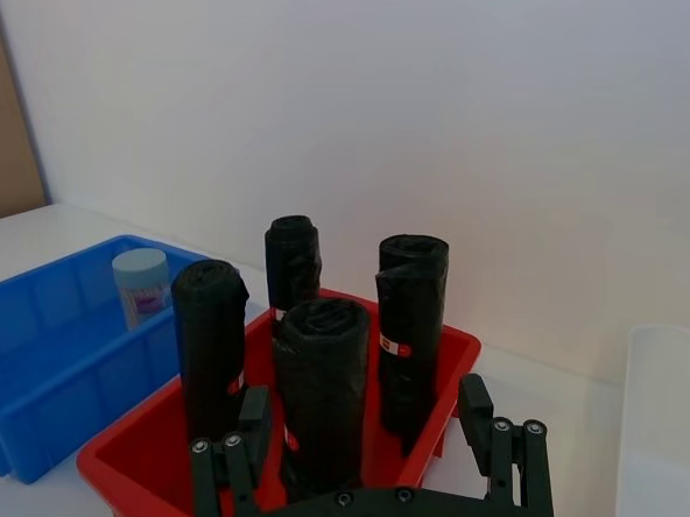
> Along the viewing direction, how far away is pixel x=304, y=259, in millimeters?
339 millimeters
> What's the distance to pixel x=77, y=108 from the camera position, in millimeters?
685 millimeters
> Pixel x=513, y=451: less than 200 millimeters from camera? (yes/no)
yes
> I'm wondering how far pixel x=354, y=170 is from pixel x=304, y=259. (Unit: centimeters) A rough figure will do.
18 centimeters
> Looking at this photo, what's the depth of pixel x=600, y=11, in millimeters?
323 millimeters
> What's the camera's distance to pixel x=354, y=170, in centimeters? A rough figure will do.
48 centimeters
